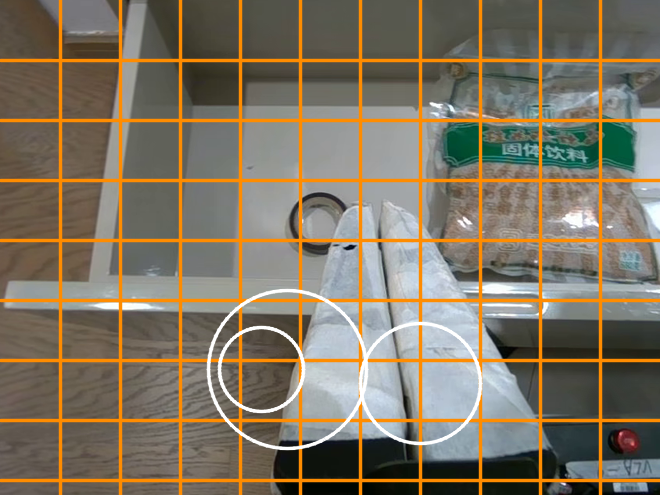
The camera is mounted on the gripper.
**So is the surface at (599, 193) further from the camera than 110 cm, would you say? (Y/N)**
N

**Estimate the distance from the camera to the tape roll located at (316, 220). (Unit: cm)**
56.4

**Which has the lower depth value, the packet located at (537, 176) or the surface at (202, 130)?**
packet located at (537, 176)

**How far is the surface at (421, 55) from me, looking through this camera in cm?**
55.7

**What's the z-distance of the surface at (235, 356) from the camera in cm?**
93.5

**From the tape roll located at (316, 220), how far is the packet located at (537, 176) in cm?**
23.4

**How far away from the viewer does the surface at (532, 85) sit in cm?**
54.7

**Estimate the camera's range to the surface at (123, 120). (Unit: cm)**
43.2

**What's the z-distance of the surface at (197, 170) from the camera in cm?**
59.1

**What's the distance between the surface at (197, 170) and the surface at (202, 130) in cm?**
5.1

